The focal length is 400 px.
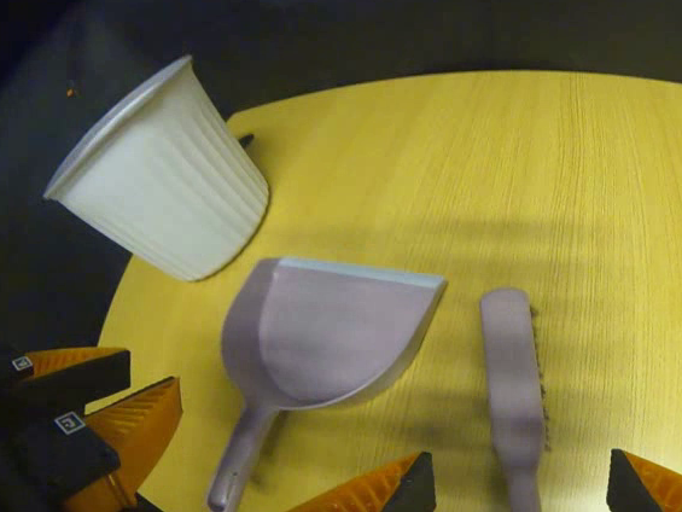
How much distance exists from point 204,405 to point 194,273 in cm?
17.3

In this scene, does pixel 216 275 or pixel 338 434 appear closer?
pixel 338 434

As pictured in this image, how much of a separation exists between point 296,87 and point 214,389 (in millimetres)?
566

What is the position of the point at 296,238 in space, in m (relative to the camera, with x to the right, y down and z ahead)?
(-0.052, -0.023, 0.445)

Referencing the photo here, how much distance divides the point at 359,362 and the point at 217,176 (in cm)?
27.3

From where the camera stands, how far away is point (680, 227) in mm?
251

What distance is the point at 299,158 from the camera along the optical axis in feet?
1.779

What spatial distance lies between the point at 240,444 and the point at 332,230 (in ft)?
0.848

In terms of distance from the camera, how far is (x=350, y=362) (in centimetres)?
32.3

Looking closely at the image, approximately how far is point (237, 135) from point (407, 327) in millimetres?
571

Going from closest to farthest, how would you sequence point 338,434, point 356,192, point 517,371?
point 517,371
point 338,434
point 356,192

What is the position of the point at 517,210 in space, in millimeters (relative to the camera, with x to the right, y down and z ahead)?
(162, -52, 337)

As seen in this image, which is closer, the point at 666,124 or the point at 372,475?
the point at 372,475

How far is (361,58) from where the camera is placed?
56.2 centimetres

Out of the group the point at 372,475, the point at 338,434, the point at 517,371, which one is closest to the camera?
the point at 372,475

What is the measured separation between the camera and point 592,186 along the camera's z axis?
31.7cm

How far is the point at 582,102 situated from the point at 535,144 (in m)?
0.125

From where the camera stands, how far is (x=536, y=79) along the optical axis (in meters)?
0.460

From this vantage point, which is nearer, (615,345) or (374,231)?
(615,345)

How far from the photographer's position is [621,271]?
257 millimetres

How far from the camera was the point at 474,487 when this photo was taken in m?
0.220

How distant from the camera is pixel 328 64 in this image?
59.2 cm

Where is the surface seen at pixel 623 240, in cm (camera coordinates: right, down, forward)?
(24.0, -2.3, 27.1)
